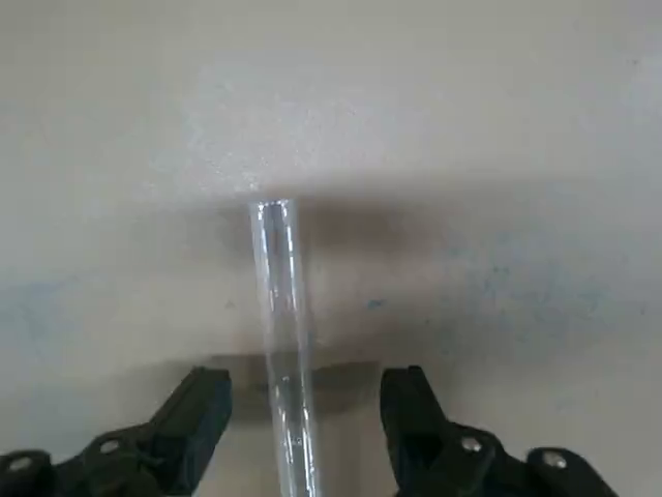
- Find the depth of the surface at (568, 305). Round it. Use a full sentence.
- The image puts the surface at (568, 305) at a depth of 17 centimetres.
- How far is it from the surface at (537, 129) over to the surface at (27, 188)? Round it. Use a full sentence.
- Going straight from the surface at (537, 129) to the surface at (27, 188) covers 21 centimetres.
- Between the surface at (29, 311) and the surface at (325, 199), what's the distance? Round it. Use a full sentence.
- In the real scene, the surface at (29, 311) and the surface at (325, 199) are separated by 13 centimetres, point to point.
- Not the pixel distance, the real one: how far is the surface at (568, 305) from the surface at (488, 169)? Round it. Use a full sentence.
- Taking depth into account, the surface at (568, 305) and the surface at (488, 169) are 7 centimetres apart.
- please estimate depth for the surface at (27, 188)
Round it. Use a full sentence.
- The estimated depth of the surface at (27, 188) from the camera is 16 centimetres.
